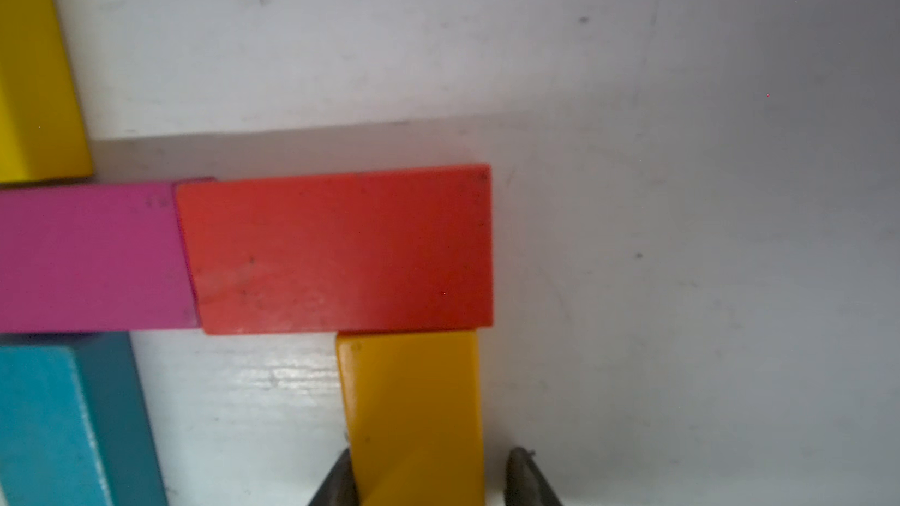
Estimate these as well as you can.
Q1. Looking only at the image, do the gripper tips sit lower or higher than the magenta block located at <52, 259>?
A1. lower

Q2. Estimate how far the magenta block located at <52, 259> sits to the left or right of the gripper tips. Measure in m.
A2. 0.08 to the left

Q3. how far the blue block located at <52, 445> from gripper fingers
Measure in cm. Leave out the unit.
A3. 10

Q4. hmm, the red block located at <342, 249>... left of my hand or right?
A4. left

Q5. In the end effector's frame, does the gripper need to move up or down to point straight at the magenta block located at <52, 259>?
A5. up

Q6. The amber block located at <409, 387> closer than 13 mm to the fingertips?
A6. no

